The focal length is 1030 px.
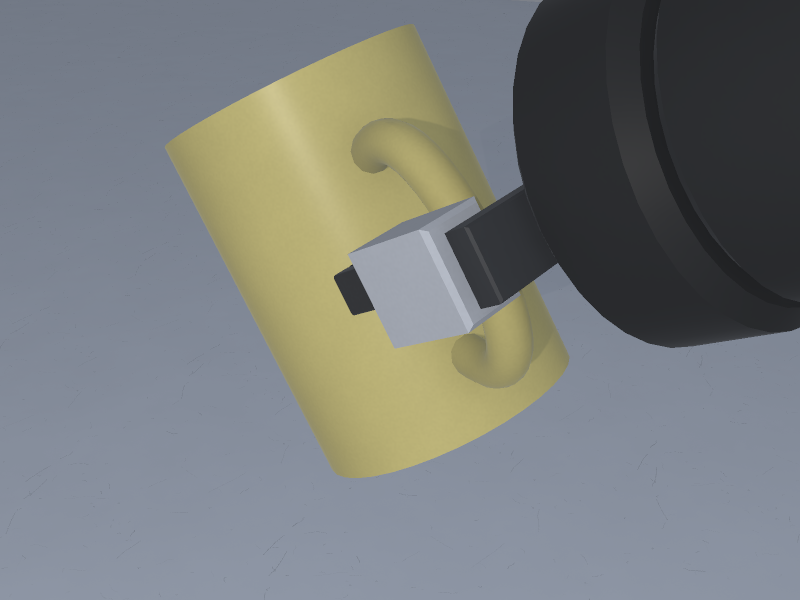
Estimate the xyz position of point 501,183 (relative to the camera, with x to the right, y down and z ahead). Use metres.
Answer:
(0.118, -0.136, 1.201)

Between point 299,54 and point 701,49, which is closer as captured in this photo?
point 701,49

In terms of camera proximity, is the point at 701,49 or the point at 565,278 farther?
the point at 565,278

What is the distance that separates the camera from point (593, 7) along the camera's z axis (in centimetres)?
16.7

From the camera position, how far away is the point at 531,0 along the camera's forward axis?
2.532 m

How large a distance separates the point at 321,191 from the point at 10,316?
0.705 meters

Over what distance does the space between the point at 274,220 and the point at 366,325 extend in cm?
3.2

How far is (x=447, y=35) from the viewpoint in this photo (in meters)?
2.096

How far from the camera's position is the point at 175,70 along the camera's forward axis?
1775 millimetres

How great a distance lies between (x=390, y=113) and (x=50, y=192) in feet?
3.322

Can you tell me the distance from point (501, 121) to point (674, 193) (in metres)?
1.328

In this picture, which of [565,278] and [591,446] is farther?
[565,278]

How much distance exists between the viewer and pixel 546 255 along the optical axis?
18.1 cm

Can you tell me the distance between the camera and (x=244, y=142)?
23.3 cm

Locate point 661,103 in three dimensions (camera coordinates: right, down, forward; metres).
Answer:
(0.040, -0.030, 0.157)

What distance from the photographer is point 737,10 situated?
14.7cm

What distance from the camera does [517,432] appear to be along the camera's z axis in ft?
2.292
